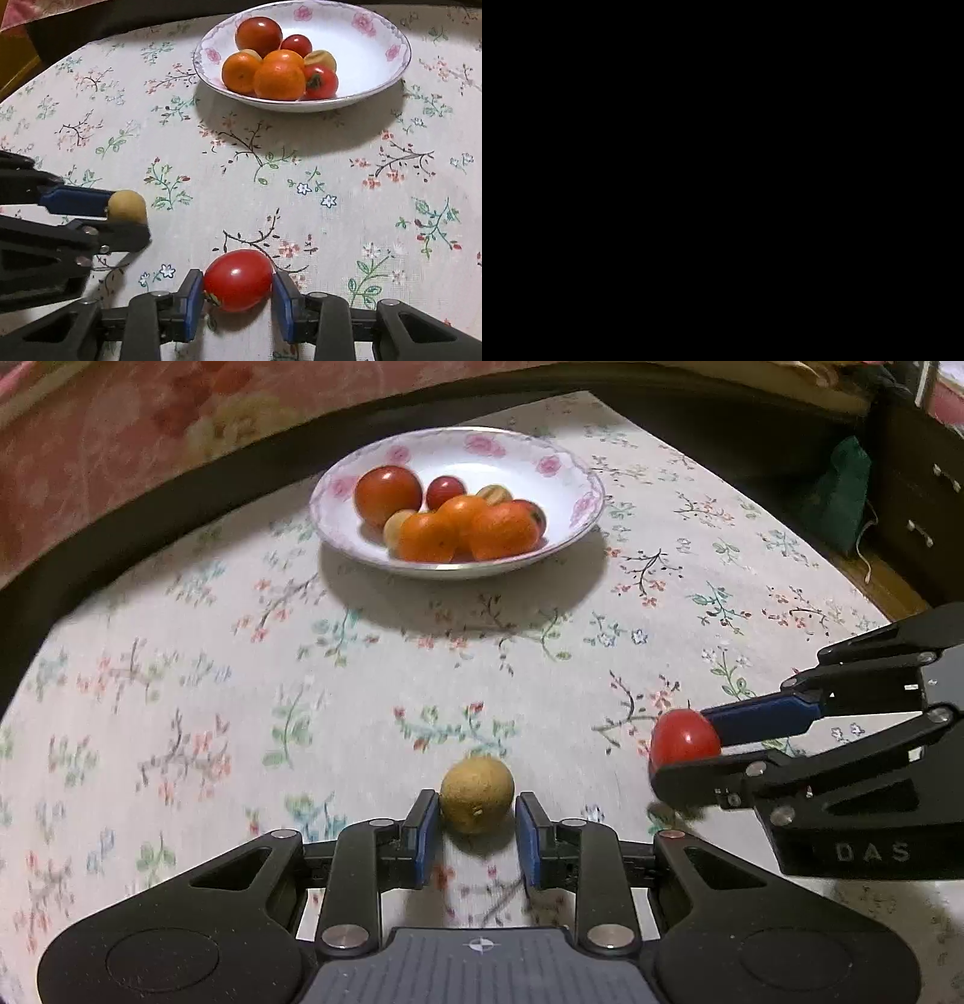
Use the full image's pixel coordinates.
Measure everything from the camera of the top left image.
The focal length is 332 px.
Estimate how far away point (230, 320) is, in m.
0.165
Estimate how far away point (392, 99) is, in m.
0.240
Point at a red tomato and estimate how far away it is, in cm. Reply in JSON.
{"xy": [239, 281], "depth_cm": 13.3}
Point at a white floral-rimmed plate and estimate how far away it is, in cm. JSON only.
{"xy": [381, 25], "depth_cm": 25.6}
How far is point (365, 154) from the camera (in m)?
0.213
